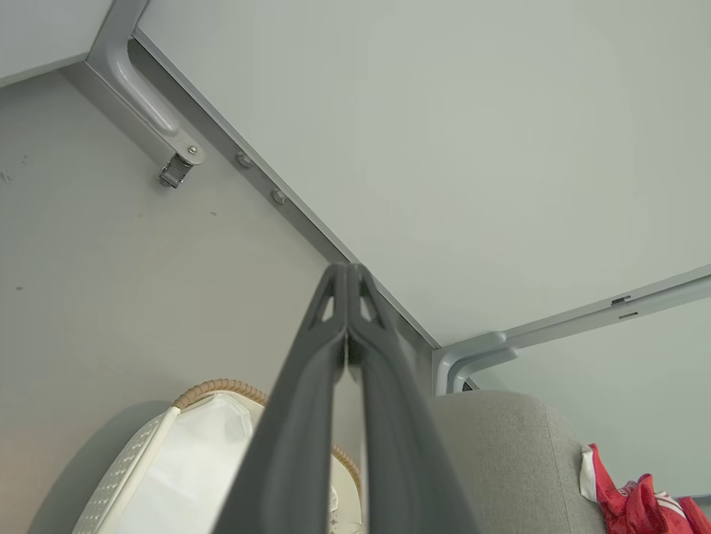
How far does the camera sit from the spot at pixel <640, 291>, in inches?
28.5 in
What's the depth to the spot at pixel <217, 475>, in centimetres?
42.6 cm
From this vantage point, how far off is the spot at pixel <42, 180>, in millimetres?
436 mm
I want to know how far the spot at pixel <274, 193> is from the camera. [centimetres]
78.3 cm
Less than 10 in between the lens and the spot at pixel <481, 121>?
No
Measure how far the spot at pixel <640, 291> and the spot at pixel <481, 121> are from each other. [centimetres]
48.2 cm
